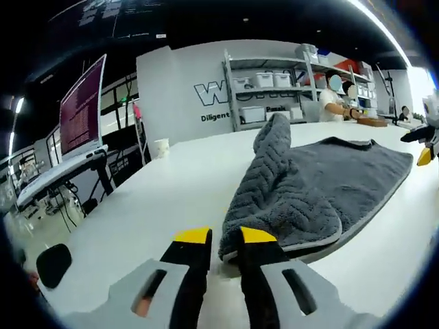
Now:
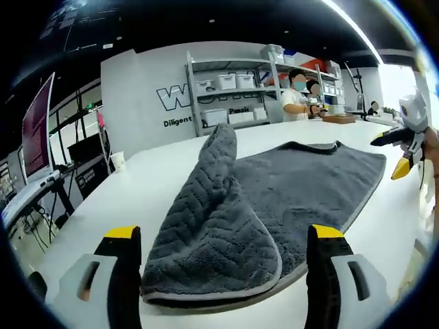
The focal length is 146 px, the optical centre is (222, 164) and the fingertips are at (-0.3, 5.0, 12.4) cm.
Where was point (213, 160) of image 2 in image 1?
[277, 140]
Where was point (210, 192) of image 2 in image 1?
[279, 165]
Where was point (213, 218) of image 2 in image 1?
[283, 186]
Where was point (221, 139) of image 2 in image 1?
[280, 125]
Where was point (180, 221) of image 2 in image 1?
[255, 187]
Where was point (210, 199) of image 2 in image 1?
[278, 171]
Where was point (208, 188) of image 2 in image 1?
[277, 161]
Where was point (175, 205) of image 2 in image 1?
[249, 173]
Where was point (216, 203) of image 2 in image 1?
[281, 177]
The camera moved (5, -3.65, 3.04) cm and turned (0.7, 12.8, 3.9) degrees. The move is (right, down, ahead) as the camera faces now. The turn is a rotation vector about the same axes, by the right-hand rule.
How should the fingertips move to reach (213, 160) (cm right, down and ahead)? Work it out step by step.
Match in image 1: (277, 140)
Lens distortion: too large to triangulate
Estimated depth ≈ 22.2 cm
Right of the camera = (x − centre x) × depth / focal length = (213 − 222) × 22.2 / 146 = -1.4 cm
Down from the camera = (y − centre y) × depth / focal length = (160 − 164) × 22.2 / 146 = -0.6 cm
From the fingertips = (right, down, depth) − fingertips = (-1.4, -0.6, 22.2) − (-0.3, 5.0, 12.4) = (-1.1, -5.6, 9.8) cm
Between the fingers? no
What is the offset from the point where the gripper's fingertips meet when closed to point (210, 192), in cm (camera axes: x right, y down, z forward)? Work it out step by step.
Match in image 1: (279, 165)
Lens distortion: too large to triangulate
Estimated depth ≈ 18.6 cm
Right of the camera = (x − centre x) × depth / focal length = (210 − 222) × 18.6 / 146 = -1.5 cm
Down from the camera = (y − centre y) × depth / focal length = (192 − 164) × 18.6 / 146 = 3.6 cm
From the fingertips = (right, down, depth) − fingertips = (-1.5, 3.6, 18.6) − (-0.3, 5.0, 12.4) = (-1.2, -1.4, 6.2) cm
Between the fingers? no
